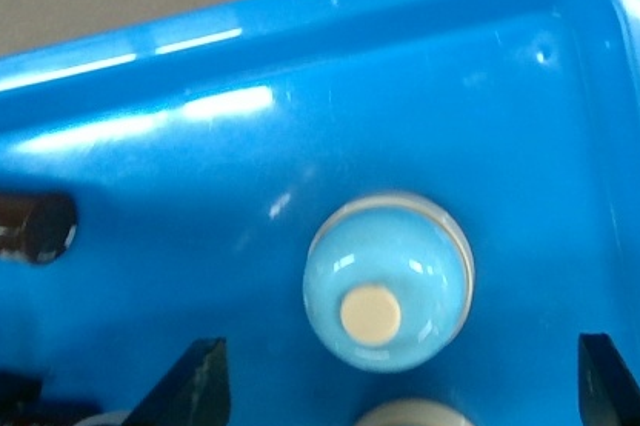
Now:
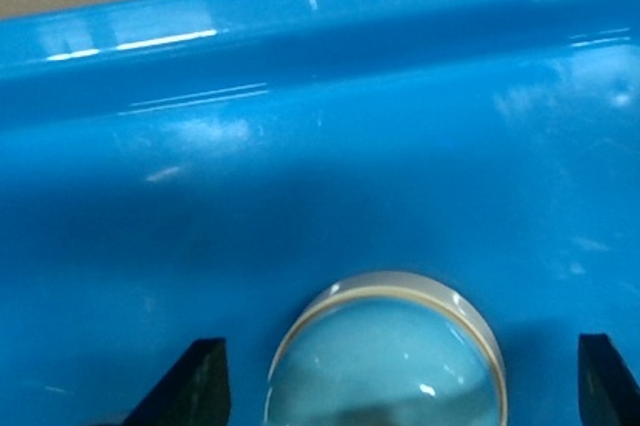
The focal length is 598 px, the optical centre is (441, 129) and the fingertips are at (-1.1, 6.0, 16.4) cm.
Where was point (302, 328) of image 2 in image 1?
[327, 230]
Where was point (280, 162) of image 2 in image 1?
[304, 120]
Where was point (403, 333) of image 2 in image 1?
[397, 229]
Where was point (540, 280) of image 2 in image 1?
[495, 203]
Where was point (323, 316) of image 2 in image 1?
[341, 221]
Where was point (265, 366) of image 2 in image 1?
[303, 263]
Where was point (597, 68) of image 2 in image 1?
[527, 38]
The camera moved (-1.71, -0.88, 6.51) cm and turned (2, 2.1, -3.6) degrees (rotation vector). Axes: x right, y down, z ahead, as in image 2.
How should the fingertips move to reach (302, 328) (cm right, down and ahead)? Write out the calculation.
Match in image 1: (327, 230)
Lens distortion: small
With the camera's turn undone = (327, 230) rotated by (-2, -2.1, 3.6) degrees = (296, 244)
Disparity in y = 244 - 328 = -84 px
Pixels from centre = 244 - 129 = 115 px
Depth = (focal length * move down - pixels from centre * move ahead) / disparity = (598 * (-0.88) - 115 * 6.51) / (-84) = (-526.24 - 748.65) / (-84) = -1274.89 / (-84) = 15.2 cm
Right of the camera = (x - centre x) * depth / focal length = (302 - 441) * 15.2 / 598 = -3.5 cm
Down from the camera = (y - centre y) * depth / focal length = (328 - 129) * 15.2 / 598 = 5.1 cm
From the fingertips = (right, down, depth) - fingertips = (-3.5, 5.1, 15.2) - (-1.1, 6.0, 16.4) = (-2.4, -0.9, -1.2) cm
Between the fingers? maybe
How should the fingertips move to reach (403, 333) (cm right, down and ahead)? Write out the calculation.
Match in image 1: (397, 229)
Lens distortion: small
With the camera's turn undone = (397, 229) rotated by (-2, -2.1, 3.6) degrees = (368, 247)
Disparity in y = 247 - 333 = -86 px
Pixels from centre = 247 - 129 = 118 px
Depth = (focal length * move down - pixels from centre * move ahead) / disparity = (598 * (-0.88) - 118 * 6.51) / (-86) = (-526.24 - 768.18) / (-86) = -1294.42 / (-86) = 15.1 cm
Right of the camera = (x - centre x) * depth / focal length = (403 - 441) * 15.1 / 598 = -1.0 cm
Down from the camera = (y - centre y) * depth / focal length = (333 - 129) * 15.1 / 598 = 5.2 cm
From the fingertips = (right, down, depth) - fingertips = (-1.0, 5.2, 15.1) - (-1.1, 6.0, 16.4) = (0.1, -0.8, -1.3) cm
Between the fingers? yes
